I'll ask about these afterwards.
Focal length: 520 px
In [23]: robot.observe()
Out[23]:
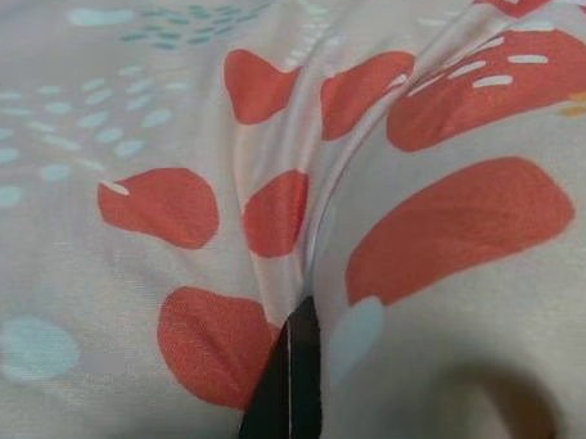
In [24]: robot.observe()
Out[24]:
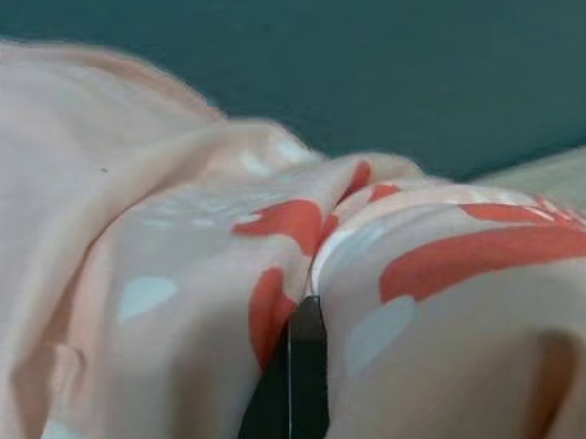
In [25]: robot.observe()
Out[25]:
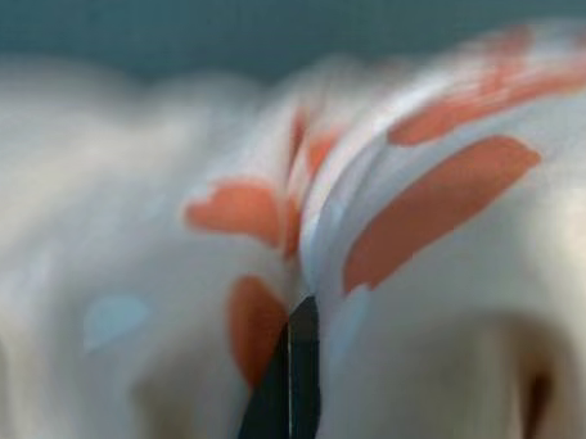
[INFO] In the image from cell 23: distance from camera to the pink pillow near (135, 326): 8.6 centimetres
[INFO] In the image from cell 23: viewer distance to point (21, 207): 10.0 centimetres
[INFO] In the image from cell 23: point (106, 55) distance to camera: 14.8 centimetres
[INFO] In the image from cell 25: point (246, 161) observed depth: 12.0 centimetres
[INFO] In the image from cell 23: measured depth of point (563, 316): 5.1 centimetres
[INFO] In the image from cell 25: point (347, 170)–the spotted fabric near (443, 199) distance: 4.5 centimetres
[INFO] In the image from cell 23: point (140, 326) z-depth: 8.6 centimetres
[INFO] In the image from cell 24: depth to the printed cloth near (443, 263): 7.2 centimetres
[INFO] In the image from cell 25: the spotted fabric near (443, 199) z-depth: 7.1 centimetres
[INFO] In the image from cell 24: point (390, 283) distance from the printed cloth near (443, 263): 0.8 centimetres
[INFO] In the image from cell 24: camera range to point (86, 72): 18.9 centimetres
